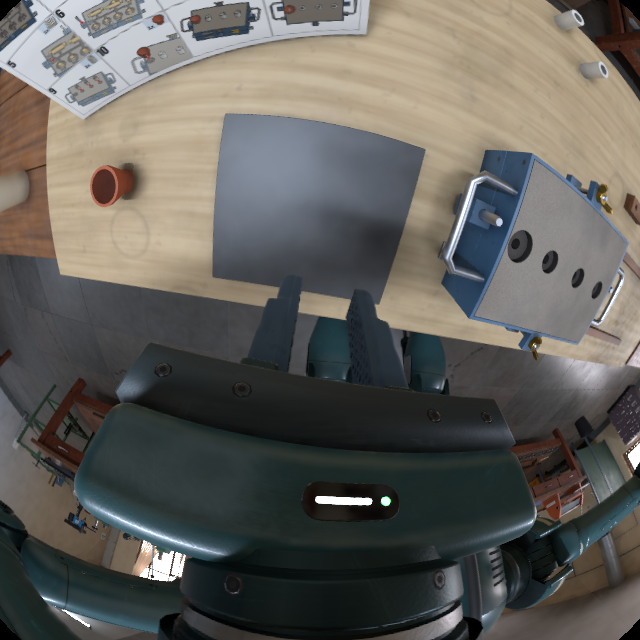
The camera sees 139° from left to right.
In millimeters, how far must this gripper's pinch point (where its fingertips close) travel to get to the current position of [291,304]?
38

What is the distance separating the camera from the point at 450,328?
0.412 metres

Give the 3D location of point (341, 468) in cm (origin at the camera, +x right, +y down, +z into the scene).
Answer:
(0.4, 2.9, 4.7)

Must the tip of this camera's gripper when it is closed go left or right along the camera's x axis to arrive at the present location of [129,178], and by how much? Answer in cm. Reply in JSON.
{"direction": "left", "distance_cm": 26.9}

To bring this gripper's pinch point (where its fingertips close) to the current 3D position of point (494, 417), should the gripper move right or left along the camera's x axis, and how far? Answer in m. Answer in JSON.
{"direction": "right", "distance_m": 0.052}

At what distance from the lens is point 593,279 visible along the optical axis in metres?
0.242

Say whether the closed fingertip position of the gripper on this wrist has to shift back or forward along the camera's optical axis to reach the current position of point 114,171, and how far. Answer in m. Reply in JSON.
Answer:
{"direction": "forward", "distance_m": 0.073}

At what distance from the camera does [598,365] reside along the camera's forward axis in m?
1.649

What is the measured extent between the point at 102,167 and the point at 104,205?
0.175ft

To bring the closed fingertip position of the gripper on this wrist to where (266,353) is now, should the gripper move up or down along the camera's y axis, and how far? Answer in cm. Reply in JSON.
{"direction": "down", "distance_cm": 2.5}

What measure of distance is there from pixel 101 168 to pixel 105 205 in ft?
0.172

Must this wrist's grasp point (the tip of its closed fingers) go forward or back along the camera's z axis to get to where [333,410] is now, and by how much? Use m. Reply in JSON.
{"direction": "back", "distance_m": 0.093}

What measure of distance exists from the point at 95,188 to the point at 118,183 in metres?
0.053

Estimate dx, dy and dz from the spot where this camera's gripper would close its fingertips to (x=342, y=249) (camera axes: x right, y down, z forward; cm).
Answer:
(2.7, -8.0, 18.7)

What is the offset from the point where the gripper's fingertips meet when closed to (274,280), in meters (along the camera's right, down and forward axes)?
(-0.067, -0.042, 0.213)

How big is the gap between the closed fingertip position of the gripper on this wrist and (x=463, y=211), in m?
0.184

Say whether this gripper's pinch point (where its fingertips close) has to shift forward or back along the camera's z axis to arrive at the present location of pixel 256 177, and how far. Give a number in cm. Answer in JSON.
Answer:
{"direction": "forward", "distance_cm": 13.3}

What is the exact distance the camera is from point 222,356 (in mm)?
1521

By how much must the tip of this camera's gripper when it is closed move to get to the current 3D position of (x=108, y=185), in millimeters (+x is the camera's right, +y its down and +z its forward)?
(-305, -179, 104)

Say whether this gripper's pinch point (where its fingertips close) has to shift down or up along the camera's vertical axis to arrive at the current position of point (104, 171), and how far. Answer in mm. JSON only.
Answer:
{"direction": "up", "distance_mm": 187}
